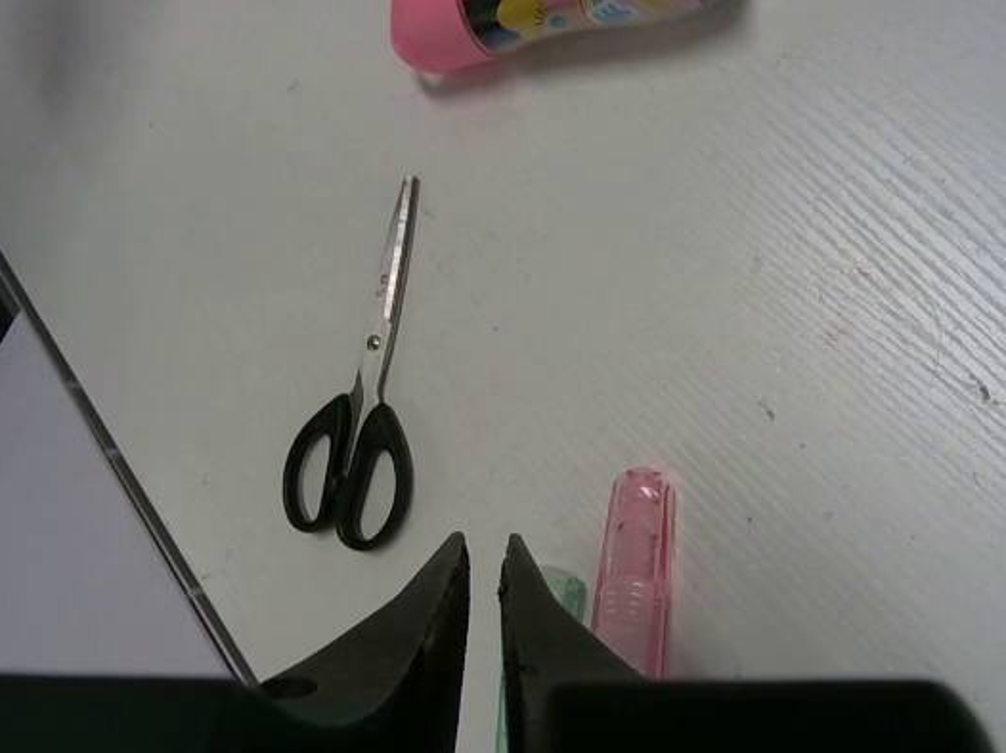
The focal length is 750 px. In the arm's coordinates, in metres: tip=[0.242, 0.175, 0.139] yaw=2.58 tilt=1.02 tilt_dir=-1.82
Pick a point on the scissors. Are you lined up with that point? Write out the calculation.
Scissors: at (360, 409)
Where the gripper would land if lowered straight down: (654, 536)
Error right in the picture: about -0.130 m
Error up in the picture: about 0.051 m
Picture right, in the arm's axes = (cos(yaw), sin(yaw)) = (cos(2.58), sin(2.58)) = (-0.846, 0.533)
Picture up, in the arm's axes = (-sin(yaw), cos(yaw)) = (-0.533, -0.846)
Move = error right * picture right + error up * picture up = -0.130 * (-0.846, 0.533) + 0.051 * (-0.533, -0.846) = (0.083, -0.112) m
Goal = tip + move = (0.242, 0.175) + (0.083, -0.112) = (0.325, 0.063) m
Length of the move = sqrt(0.083^2 + (-0.112)^2) = 0.139 m
Lined up (within 0.02 m)? 0.139 >= 0.02, so no
